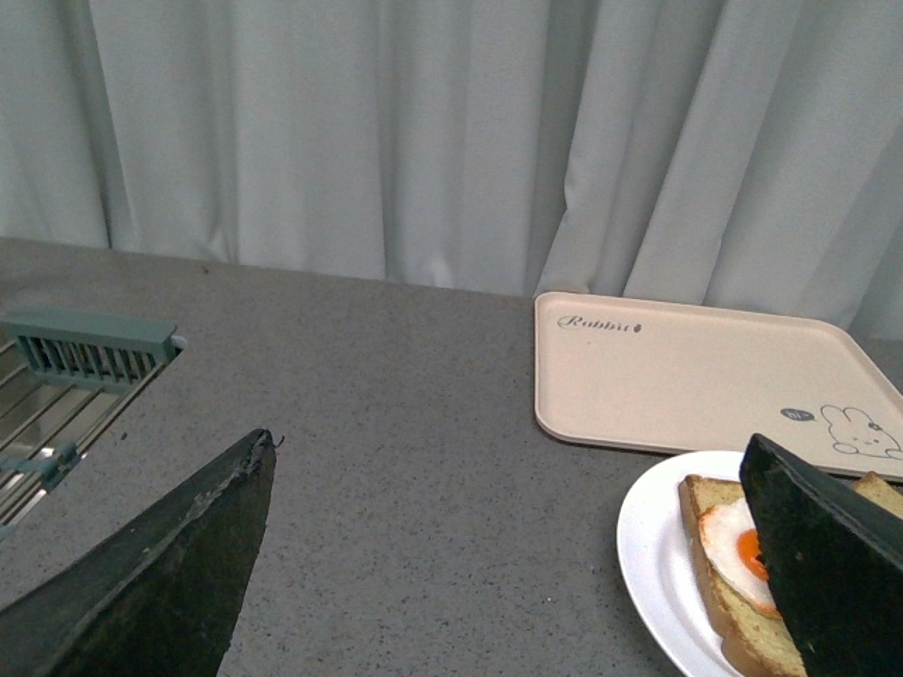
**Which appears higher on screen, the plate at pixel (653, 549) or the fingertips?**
the fingertips

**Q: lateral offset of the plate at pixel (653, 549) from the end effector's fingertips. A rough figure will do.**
right: 13cm

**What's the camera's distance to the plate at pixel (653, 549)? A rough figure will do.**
39cm

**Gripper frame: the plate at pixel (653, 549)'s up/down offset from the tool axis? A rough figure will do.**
down: 25cm

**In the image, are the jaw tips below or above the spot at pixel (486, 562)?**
above

